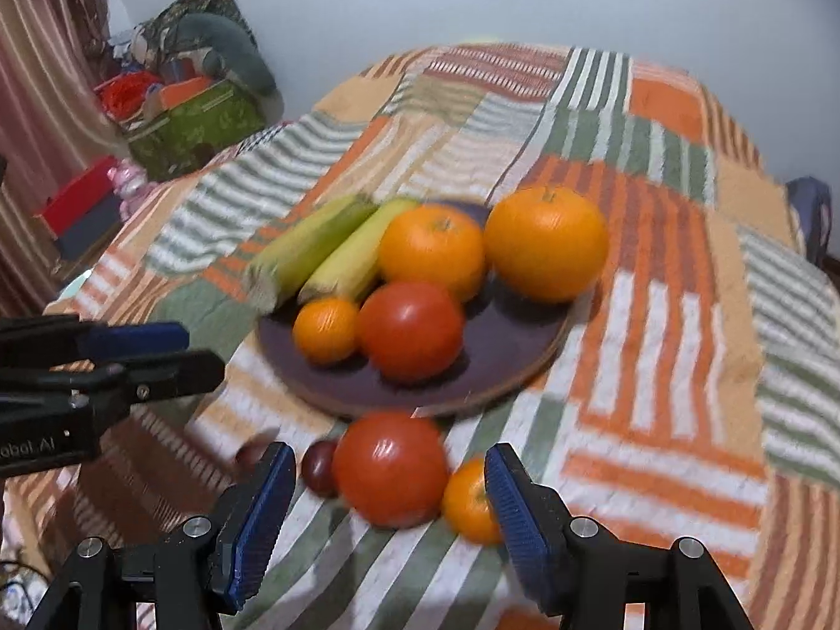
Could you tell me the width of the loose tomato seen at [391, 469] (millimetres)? About 45mm.
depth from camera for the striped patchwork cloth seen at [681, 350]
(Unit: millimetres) About 170mm.
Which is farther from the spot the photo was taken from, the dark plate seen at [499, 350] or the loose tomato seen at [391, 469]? The dark plate.
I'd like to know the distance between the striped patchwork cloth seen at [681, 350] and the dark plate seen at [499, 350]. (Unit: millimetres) About 109mm.
